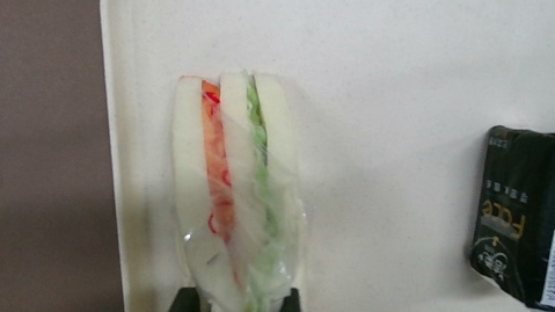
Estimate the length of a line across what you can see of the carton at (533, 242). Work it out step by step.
Physical span ≈ 7.1 cm
Edge pixels: (522, 303), (553, 133)
Span in pixels = √((553 − 522)² + (303 − 133)²) = 173 px
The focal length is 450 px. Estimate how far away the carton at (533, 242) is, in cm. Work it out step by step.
Depth = focal length × physical span ÷ span in pixels = 450 × 7.1 ÷ 173 = 18.5 cm
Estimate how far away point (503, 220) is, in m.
0.200
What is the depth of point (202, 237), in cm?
15.3
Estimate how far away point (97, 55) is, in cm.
21.0
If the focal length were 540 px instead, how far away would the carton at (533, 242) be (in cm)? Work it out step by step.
Depth = focal length × physical span ÷ span in pixels = 540 × 7.1 ÷ 173 = 22.2 cm
